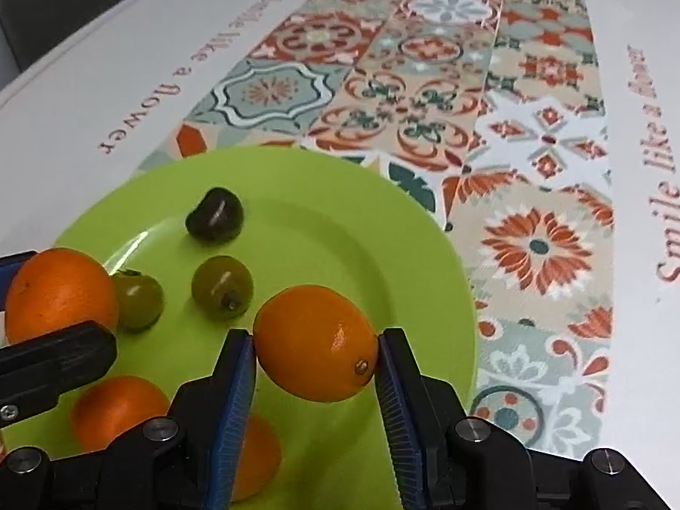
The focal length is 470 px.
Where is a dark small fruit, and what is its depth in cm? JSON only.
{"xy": [217, 219], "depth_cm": 22.4}
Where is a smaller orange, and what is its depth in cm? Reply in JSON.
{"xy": [58, 290], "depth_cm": 11.9}
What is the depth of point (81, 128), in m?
0.350
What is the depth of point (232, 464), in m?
0.085
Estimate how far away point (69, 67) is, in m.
0.444
